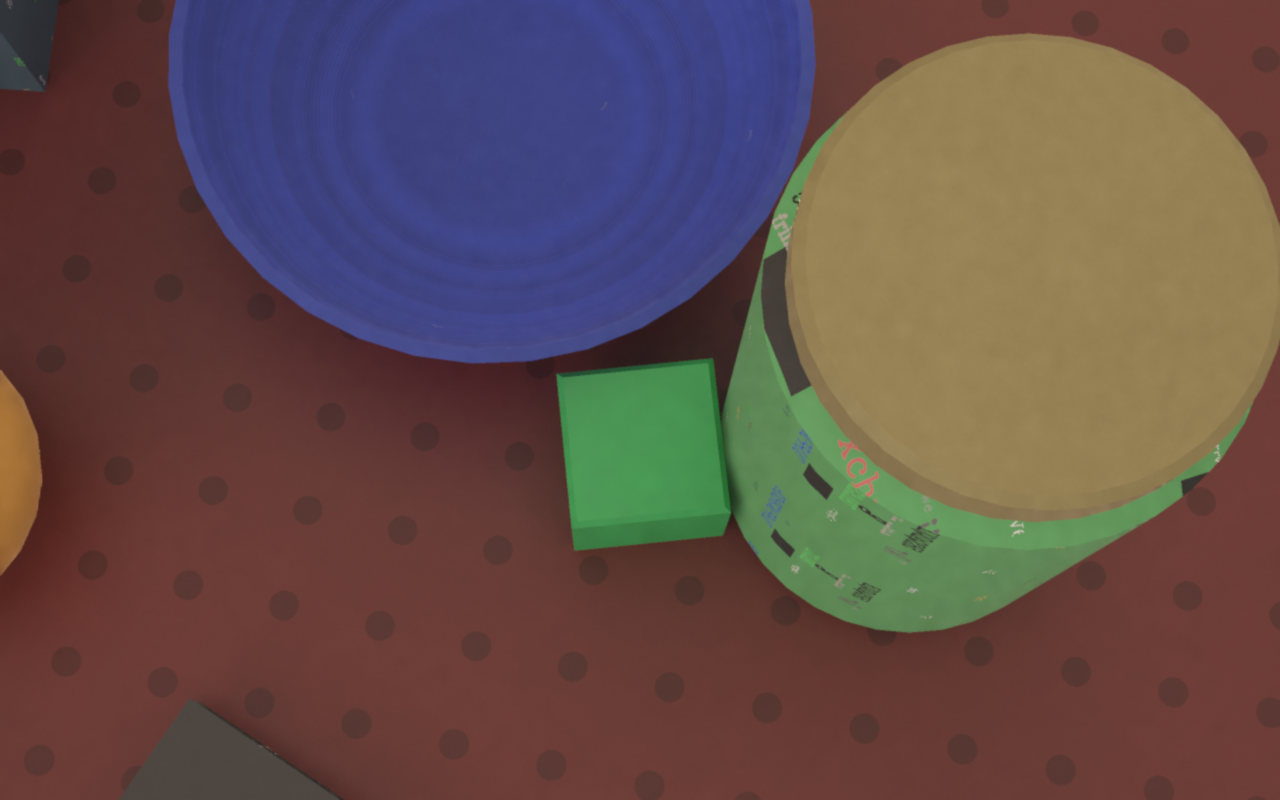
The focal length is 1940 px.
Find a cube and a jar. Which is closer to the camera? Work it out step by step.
Cube: at (643, 454), depth ≈ 41.8 cm
Jar: at (996, 329), depth ≈ 30.2 cm
Compare the depths: 30.2 < 41.8
Answer: jar
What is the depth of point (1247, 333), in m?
0.303
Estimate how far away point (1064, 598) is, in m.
0.447
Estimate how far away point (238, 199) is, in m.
0.433
